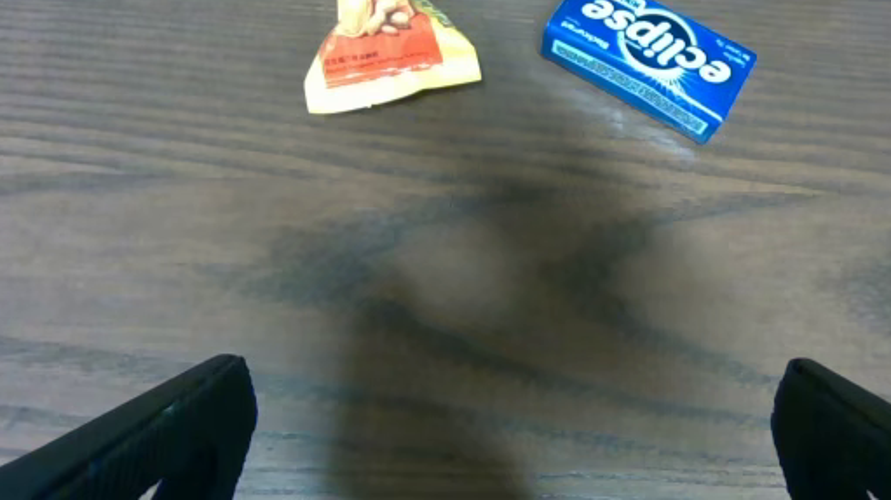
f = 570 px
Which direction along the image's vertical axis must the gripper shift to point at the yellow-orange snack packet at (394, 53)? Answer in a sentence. In the gripper's camera frame, the direction toward the yellow-orange snack packet at (394, 53) is up.
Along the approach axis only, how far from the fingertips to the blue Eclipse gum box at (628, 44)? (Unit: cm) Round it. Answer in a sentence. The gripper's remaining advance to be level with the blue Eclipse gum box at (628, 44) is 15 centimeters.
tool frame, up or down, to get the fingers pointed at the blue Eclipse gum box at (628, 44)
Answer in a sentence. For pointing at the blue Eclipse gum box at (628, 44), the required vertical shift in the gripper's frame is up.
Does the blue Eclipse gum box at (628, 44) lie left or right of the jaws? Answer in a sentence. To grasp the blue Eclipse gum box at (628, 44), the jaws have to slide right.
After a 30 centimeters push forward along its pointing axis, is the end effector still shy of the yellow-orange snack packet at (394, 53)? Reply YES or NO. NO.
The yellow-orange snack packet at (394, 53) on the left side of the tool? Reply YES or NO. YES.
